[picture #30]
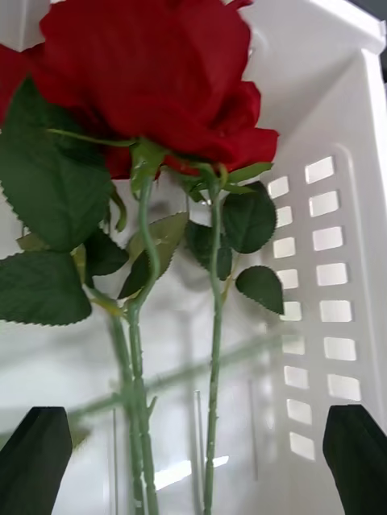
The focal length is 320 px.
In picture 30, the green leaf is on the right.
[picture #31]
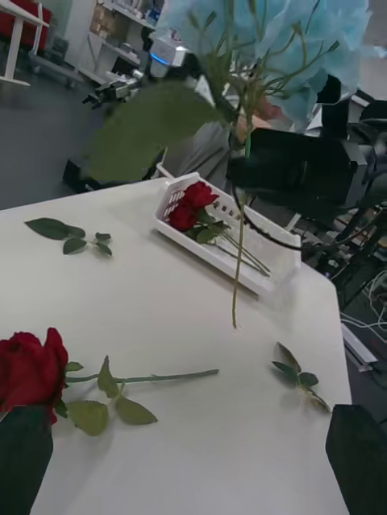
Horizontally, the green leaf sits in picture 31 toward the left.
